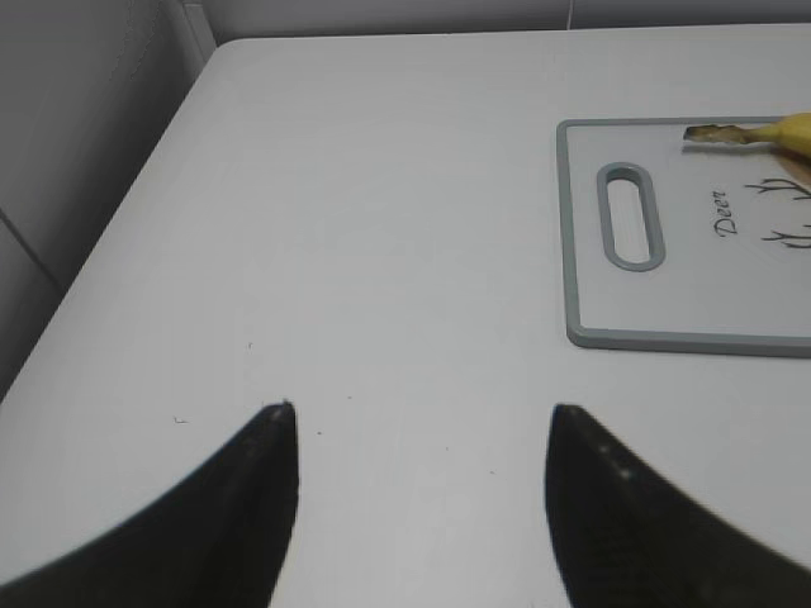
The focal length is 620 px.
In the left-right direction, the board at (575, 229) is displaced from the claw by 11.8 cm to the right.
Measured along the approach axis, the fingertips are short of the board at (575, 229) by 34.0 cm.
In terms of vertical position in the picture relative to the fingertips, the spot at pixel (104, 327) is further up.
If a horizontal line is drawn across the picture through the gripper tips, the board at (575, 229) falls above it.
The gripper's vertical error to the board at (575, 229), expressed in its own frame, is 5.1 cm down.
